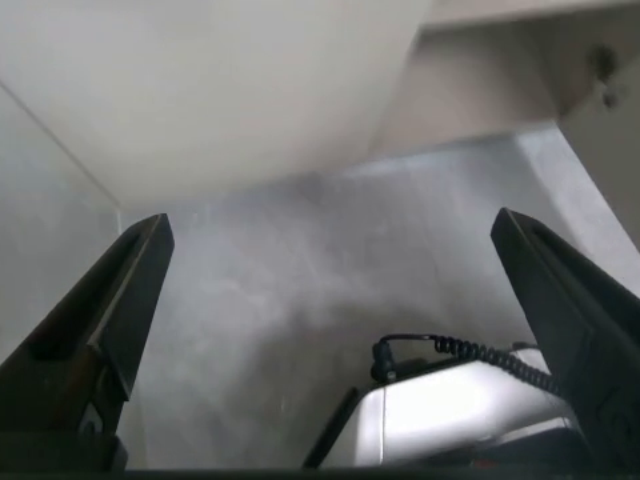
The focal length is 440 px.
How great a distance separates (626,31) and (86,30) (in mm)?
709

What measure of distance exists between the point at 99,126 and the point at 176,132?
0.283 feet

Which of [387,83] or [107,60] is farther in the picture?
[387,83]

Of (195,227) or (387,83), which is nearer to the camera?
(387,83)

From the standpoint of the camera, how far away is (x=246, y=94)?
0.479 meters

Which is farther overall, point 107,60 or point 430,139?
point 430,139

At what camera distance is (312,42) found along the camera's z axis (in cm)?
42.8

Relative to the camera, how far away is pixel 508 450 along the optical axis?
1.656 feet

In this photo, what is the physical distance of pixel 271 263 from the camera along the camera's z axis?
78.2 cm

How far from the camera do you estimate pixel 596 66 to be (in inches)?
27.40

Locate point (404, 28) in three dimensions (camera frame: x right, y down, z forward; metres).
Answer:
(0.086, -0.215, 0.447)

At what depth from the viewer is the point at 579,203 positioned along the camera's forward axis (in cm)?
89.2

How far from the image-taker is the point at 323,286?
784 millimetres

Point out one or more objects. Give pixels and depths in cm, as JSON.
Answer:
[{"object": "grey stone floor", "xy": [318, 294], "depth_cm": 77.8}]

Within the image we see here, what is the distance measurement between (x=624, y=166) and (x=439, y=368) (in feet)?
1.509

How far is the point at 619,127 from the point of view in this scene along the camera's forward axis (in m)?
0.684

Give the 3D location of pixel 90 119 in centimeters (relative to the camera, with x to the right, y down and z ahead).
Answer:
(-24.2, -12.7, 44.8)

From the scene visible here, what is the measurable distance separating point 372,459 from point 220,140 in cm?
42.5
